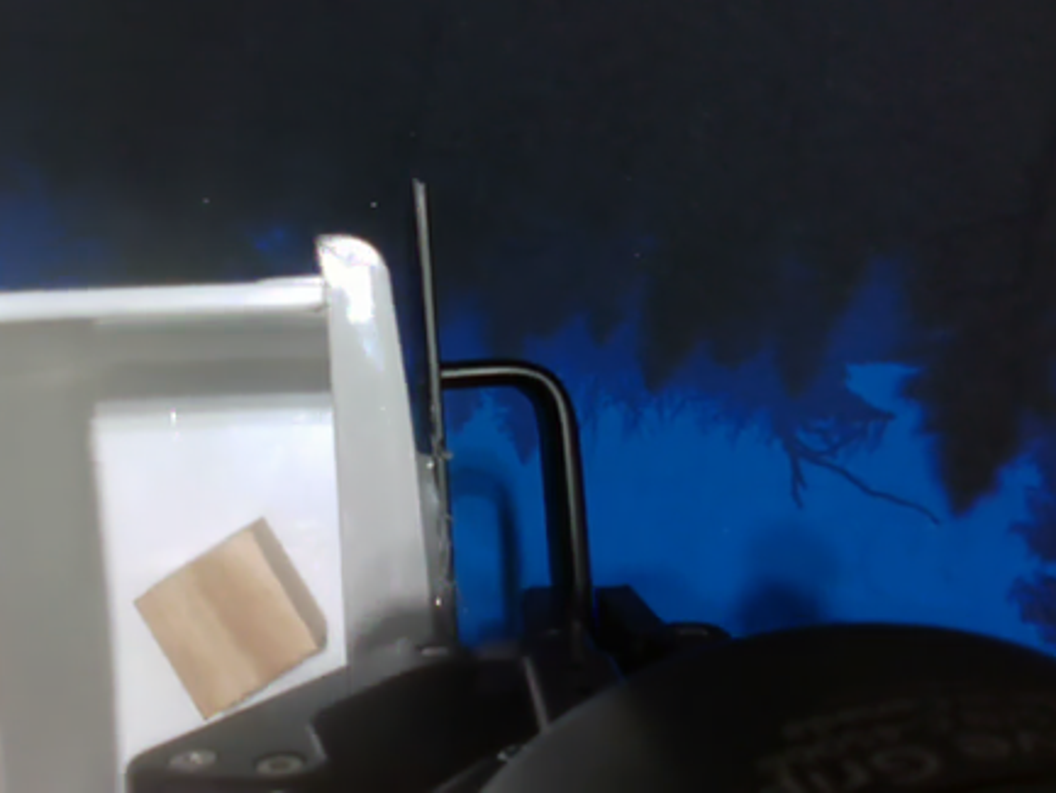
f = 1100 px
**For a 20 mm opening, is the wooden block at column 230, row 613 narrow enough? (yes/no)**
no

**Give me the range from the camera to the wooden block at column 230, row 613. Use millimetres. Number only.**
236

